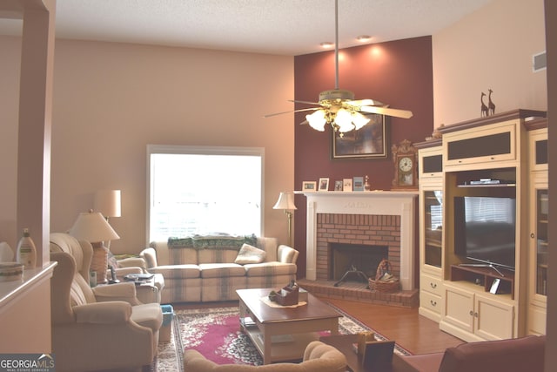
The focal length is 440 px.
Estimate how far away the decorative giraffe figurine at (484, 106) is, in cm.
469.3
